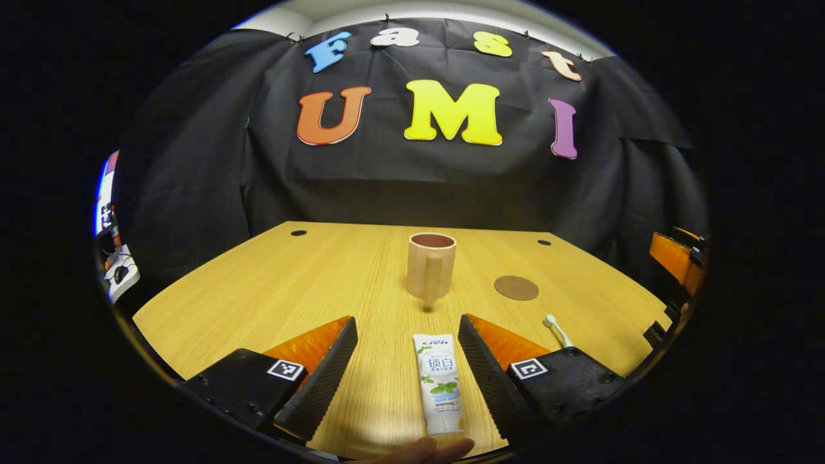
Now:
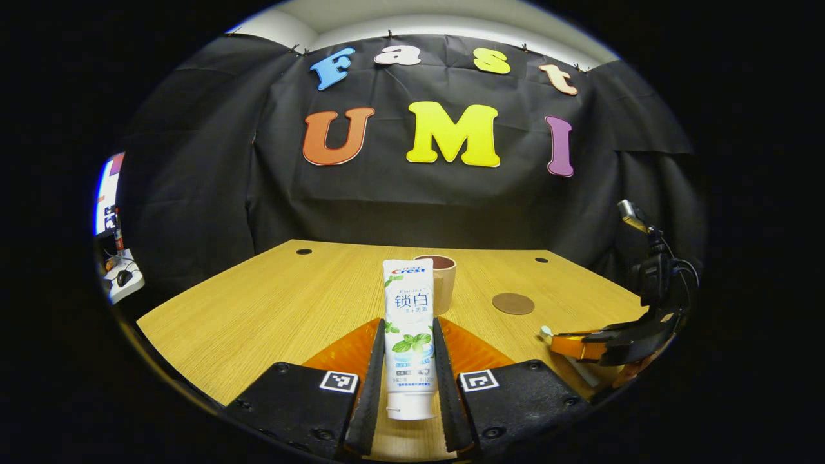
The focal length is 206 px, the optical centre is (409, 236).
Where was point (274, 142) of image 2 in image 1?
[267, 125]
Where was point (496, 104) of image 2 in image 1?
[498, 84]
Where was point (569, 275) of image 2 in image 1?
[572, 259]
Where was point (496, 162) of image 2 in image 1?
[498, 141]
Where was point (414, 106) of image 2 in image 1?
[412, 84]
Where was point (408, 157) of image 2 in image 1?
[406, 134]
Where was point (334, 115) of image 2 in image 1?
[329, 95]
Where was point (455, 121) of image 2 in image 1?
[455, 99]
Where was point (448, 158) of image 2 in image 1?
[448, 136]
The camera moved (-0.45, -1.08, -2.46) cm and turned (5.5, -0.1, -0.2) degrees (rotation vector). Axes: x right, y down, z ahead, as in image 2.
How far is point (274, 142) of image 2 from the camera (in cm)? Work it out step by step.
Same point in image 1: (267, 125)
Lens distortion: too large to triangulate
Depth ≈ 61.1 cm
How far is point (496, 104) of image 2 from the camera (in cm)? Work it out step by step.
Same point in image 1: (498, 84)
Lens distortion: too large to triangulate
Depth ≈ 59.2 cm
